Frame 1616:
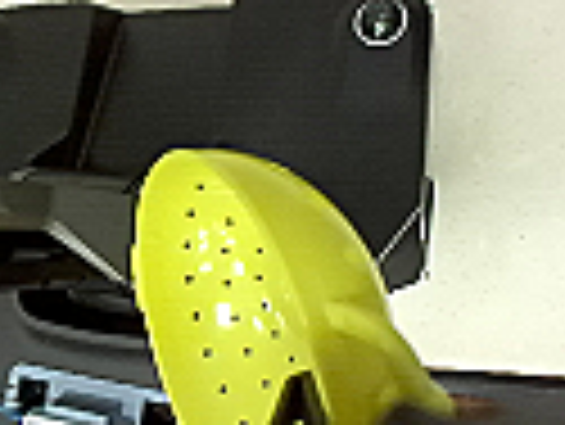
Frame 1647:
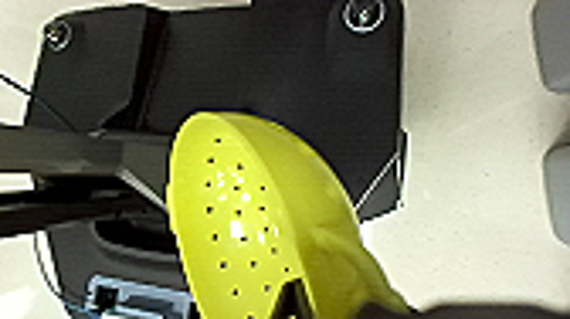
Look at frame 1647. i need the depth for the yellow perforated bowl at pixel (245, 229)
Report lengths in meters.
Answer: 0.206 m
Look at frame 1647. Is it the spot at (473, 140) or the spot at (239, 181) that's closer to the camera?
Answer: The spot at (239, 181)
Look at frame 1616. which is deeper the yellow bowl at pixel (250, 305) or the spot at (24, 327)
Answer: The spot at (24, 327)
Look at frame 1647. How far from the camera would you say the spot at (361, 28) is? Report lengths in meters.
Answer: 0.423 m
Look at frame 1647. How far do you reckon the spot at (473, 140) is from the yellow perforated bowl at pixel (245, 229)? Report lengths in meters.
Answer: 0.617 m
